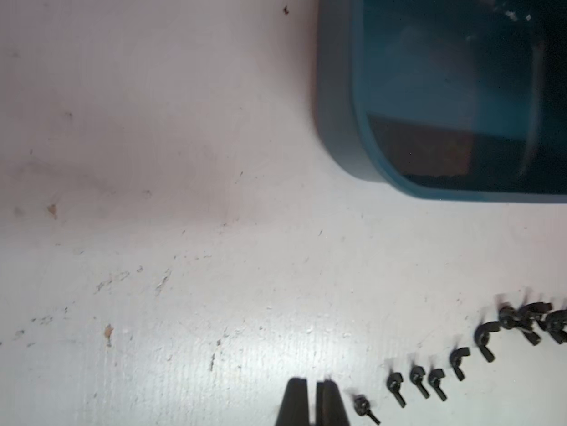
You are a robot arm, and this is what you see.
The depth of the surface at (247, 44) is 0.176 meters.
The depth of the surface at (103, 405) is 0.165 meters.
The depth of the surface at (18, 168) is 0.149 meters.
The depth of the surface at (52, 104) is 0.151 meters.
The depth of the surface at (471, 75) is 0.229 meters.
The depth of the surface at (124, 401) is 0.168 meters.
